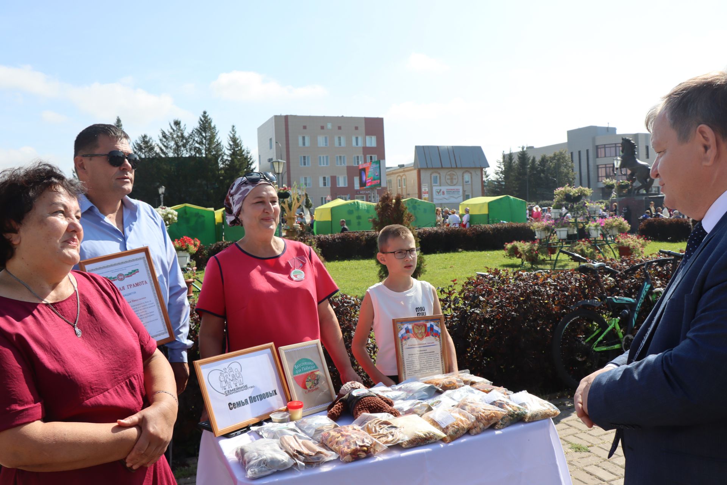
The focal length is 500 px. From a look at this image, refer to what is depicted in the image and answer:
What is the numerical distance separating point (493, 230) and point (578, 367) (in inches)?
729

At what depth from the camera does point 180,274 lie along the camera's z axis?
300 cm

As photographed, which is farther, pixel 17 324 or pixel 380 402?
pixel 380 402

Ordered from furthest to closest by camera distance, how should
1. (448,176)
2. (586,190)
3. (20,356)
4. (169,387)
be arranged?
(448,176) → (586,190) → (169,387) → (20,356)

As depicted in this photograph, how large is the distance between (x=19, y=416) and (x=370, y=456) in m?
1.17

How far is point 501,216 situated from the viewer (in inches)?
1215

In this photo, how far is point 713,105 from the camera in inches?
56.1

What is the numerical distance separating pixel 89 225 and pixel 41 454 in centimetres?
147

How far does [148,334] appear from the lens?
2.10 meters

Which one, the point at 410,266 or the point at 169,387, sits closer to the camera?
the point at 169,387

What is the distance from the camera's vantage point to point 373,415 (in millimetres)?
2117

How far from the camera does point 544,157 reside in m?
76.8

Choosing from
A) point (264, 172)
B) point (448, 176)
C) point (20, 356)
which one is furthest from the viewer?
point (448, 176)

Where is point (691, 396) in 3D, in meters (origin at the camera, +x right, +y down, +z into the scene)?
(0.88, 0.41, 1.33)

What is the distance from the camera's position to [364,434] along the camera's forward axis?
1.93 m

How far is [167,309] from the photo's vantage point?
2.87 meters

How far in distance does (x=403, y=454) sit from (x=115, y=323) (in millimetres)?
1222

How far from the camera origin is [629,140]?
26000 millimetres

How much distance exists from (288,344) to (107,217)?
4.12 ft

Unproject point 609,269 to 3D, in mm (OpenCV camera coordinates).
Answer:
(2813, 309, 5656)

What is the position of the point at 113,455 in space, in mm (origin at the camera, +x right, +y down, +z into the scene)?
(-865, 735, 1711)

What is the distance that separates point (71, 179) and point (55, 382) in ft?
2.81
